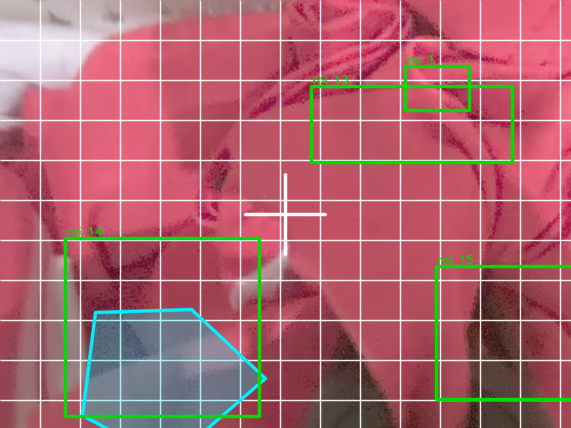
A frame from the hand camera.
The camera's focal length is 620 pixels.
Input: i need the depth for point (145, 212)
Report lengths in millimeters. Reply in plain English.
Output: Measured from the camera, point (145, 212) is 172 mm away.
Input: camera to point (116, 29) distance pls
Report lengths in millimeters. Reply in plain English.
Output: Measured from the camera, point (116, 29) is 156 mm away.
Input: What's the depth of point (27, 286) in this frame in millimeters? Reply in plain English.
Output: Point (27, 286) lies at roughly 170 mm from the camera.
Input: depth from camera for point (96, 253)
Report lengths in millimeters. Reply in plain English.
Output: In this image, the depth of point (96, 253) is roughly 179 mm.
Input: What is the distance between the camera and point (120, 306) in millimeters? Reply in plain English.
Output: The z-distance from the camera to point (120, 306) is 182 mm.
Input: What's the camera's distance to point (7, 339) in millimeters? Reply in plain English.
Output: As far as I can tell, point (7, 339) is 162 mm from the camera.
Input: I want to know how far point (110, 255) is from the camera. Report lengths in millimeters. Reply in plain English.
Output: The distance between the lens and point (110, 255) is 179 mm.
